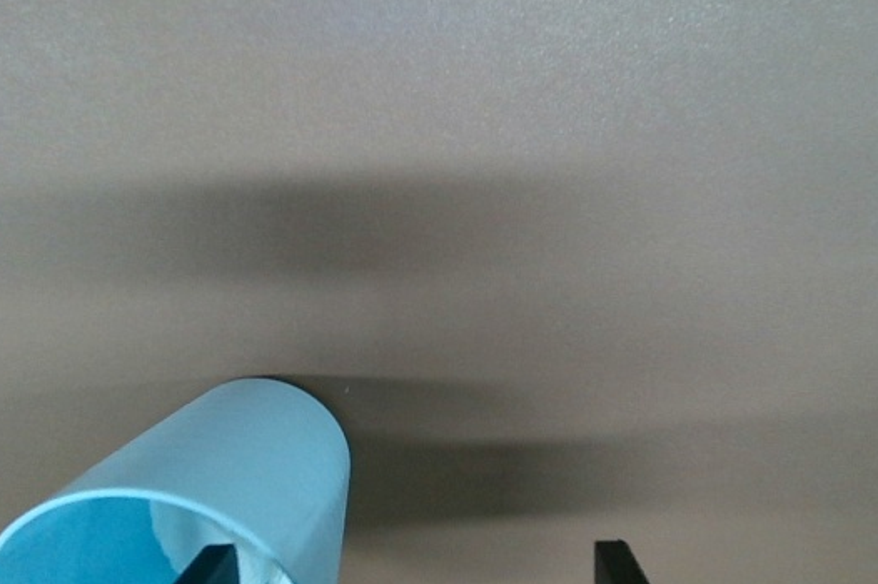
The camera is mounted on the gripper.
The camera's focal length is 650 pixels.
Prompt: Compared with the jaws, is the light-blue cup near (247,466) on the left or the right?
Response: Left.

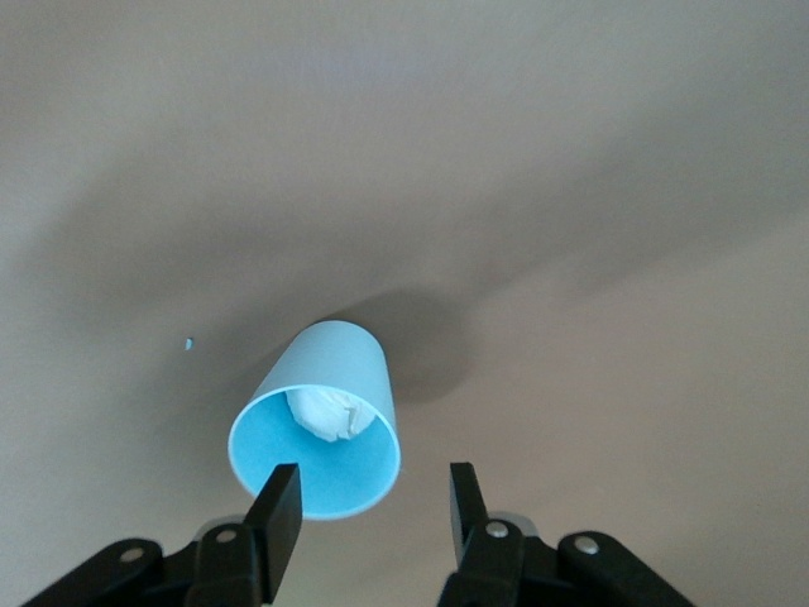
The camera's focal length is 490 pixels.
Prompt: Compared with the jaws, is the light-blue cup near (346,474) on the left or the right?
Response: Left.

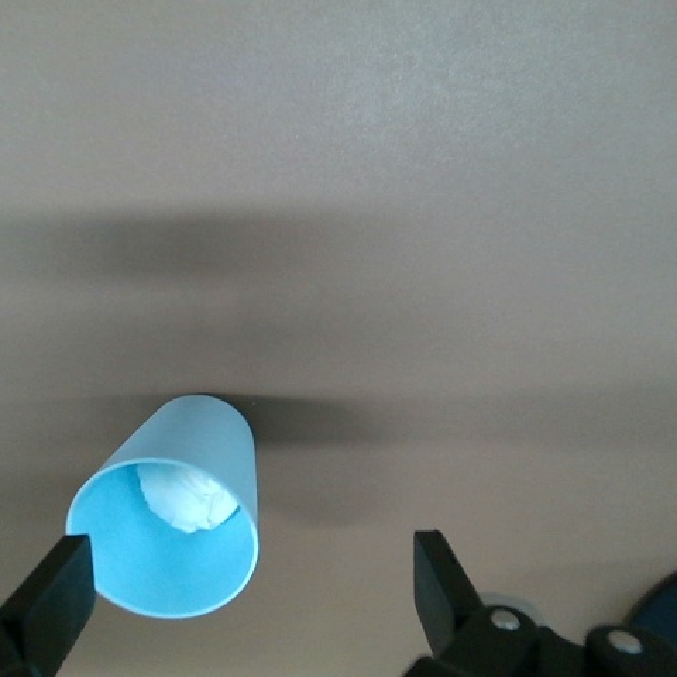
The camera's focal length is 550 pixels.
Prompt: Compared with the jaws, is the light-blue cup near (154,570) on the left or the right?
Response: Left.

